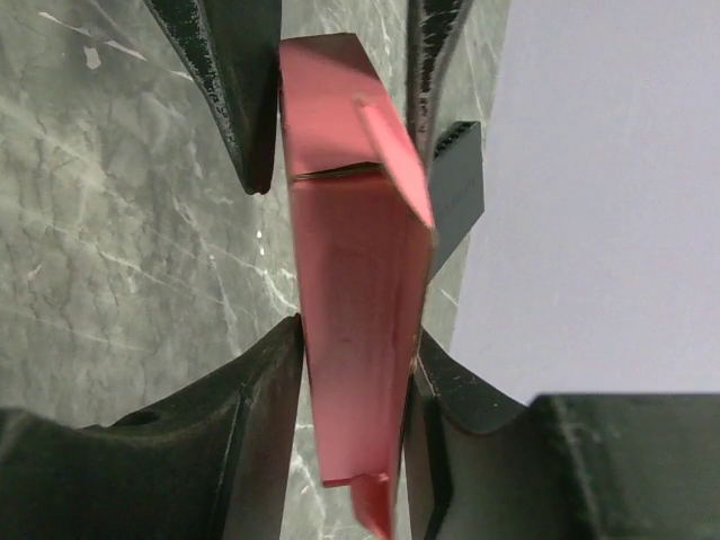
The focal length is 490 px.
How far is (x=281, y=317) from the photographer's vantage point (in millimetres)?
316

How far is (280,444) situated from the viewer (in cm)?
11.4

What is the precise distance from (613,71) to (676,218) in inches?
6.49

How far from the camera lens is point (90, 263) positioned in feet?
0.68

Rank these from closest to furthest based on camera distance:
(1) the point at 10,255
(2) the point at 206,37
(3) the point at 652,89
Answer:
(2) the point at 206,37, (1) the point at 10,255, (3) the point at 652,89

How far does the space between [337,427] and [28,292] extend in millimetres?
138

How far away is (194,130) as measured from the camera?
9.34 inches

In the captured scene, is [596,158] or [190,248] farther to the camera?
[596,158]

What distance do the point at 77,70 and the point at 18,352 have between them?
0.11 m

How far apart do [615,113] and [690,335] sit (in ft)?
0.76

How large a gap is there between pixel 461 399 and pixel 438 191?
355 millimetres

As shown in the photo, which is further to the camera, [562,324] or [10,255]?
[562,324]

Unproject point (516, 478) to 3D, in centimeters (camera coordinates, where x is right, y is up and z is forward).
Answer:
(1.4, -1.9, 4.4)

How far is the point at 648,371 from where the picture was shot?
0.47 meters

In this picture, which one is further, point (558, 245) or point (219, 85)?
point (558, 245)

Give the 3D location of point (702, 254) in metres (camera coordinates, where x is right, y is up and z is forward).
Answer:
(0.322, 0.015, 0.449)

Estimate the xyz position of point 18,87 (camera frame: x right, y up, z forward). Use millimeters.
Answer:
(-121, 65, 174)

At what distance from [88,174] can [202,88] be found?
103mm

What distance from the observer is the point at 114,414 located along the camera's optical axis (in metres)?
0.23

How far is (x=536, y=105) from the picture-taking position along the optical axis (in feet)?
1.77

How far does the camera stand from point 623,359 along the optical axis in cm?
48.4

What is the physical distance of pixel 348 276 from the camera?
0.10 meters

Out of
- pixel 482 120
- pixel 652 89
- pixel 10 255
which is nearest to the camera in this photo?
pixel 10 255
